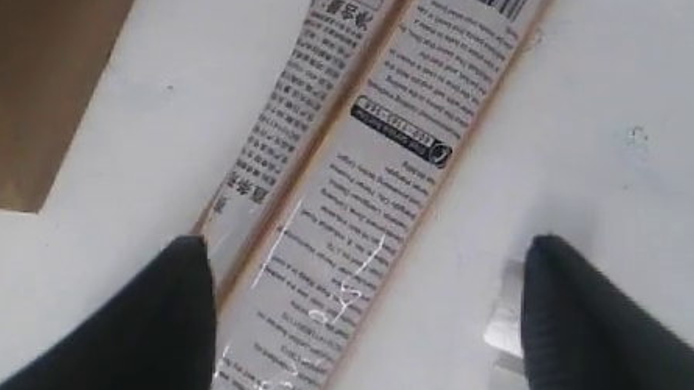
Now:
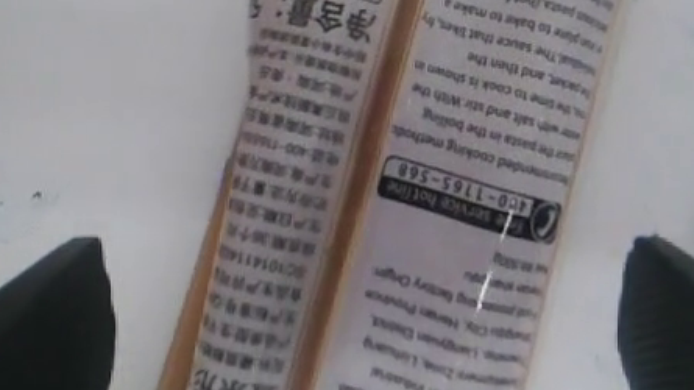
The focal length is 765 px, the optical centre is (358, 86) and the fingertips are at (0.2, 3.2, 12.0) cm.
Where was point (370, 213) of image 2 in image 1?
[342, 121]
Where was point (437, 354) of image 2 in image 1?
[358, 206]
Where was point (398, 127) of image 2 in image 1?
[371, 81]
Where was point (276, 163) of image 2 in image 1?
[299, 79]
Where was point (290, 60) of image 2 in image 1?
[321, 29]
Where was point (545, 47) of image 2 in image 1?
[461, 57]
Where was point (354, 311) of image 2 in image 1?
[321, 172]
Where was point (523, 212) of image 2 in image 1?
[426, 144]
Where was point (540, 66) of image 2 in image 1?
[456, 66]
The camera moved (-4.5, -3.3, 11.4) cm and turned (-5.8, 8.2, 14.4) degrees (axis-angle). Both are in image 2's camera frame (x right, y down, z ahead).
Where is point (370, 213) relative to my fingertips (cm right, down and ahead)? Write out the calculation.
Same point in image 1: (342, 121)
Lens distortion: small
Corrected for the turn = (342, 121) rotated by (5.8, -8.2, -14.4) degrees = (232, 61)
Disparity in y = 61 − 213 = -152 px
Pixels from centre = 61 − 86 = -25 px
Depth = (focal length × move down − pixels from centre × move ahead) / disparity = (765 × (-3.3) − (-25) × 11.4) / (-152) = (-2524.5 − (-285)) / (-152) = -2239.5 / (-152) = 14.7 cm
Right of the camera = (x − centre x) × depth / focal length = (370 − 358) × 14.7 / 765 = 0.2 cm
Down from the camera = (y − centre y) × depth / focal length = (213 − 86) × 14.7 / 765 = 2.4 cm
From the fingertips = (right, down, depth) − fingertips = (0.2, 2.4, 14.7) − (0.2, 3.2, 12.0) = (0.0, -0.8, 2.7) cm
If I closed now, would that point be between the fingertips? no
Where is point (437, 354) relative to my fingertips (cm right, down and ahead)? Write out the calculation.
Same point in image 1: (358, 206)
Lens distortion: small
Corrected for the turn = (358, 206) rotated by (5.8, -8.2, -14.4) degrees = (270, 139)
Disparity in y = 139 − 354 = -215 px
Pixels from centre = 139 − 86 = 53 px
Depth = (focal length × move down − pixels from centre × move ahead) / disparity = (765 × (-3.3) − 53 × 11.4) / (-215) = (-2524.5 − 604.2) / (-215) = -3128.7 / (-215) = 14.6 cm
Right of the camera = (x − centre x) × depth / focal length = (437 − 358) × 14.6 / 765 = 1.5 cm
Down from the camera = (y − centre y) × depth / focal length = (354 − 86) × 14.6 / 765 = 5.1 cm
From the fingertips = (right, down, depth) − fingertips = (1.5, 5.1, 14.6) − (0.2, 3.2, 12.0) = (1.3, 1.9, 2.6) cm
If I closed now, would that point be between the fingertips? no
